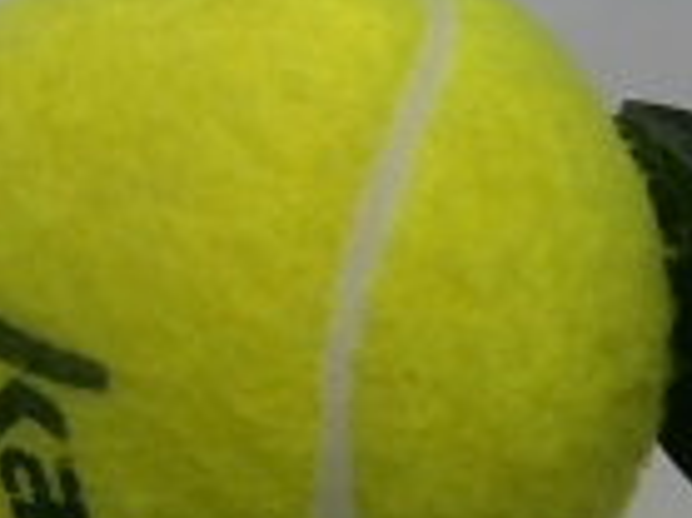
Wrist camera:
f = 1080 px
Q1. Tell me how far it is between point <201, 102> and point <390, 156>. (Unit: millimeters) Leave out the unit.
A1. 13

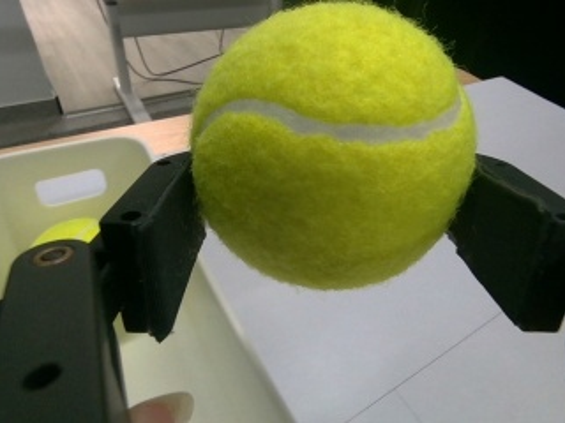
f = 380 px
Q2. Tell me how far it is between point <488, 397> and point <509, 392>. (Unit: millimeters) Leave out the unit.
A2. 17

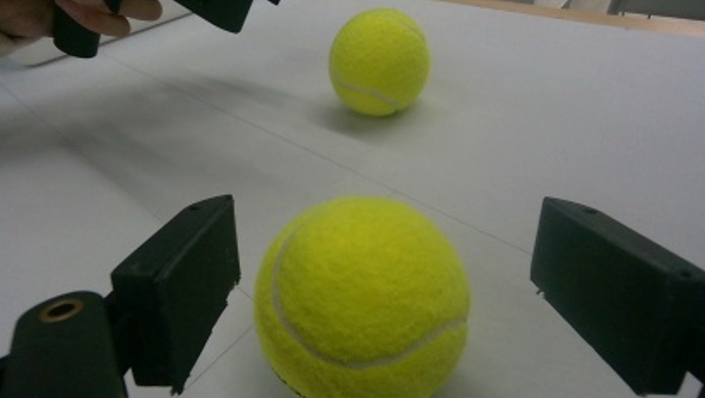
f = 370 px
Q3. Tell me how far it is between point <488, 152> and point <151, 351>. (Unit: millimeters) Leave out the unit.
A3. 205

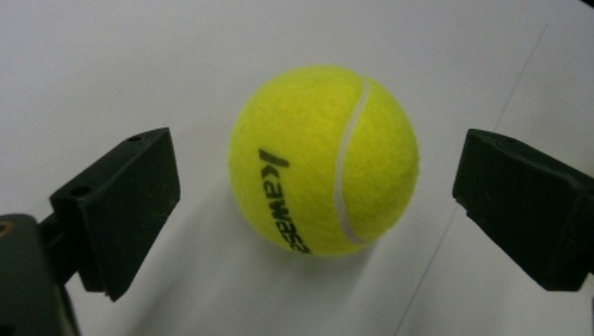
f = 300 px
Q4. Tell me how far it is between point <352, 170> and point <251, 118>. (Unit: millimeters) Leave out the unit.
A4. 34

